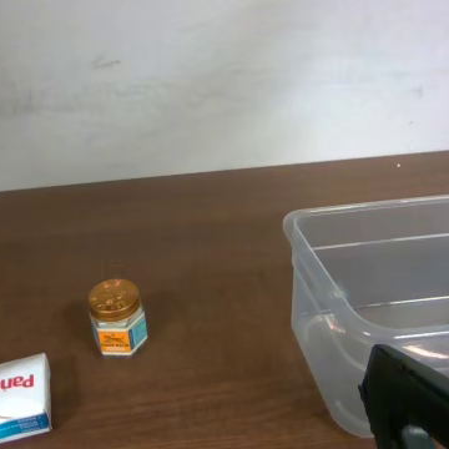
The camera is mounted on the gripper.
Input: Do we move right or left to line up with the jar?
Output: left
Input: Along the approach direction, how far is the container seen at column 427, row 273 past the fingertips, in centimetres?
Output: 20.4
Input: Distance from the jaw tips to the jar along the approach axis, in centimetres?
Output: 17.4
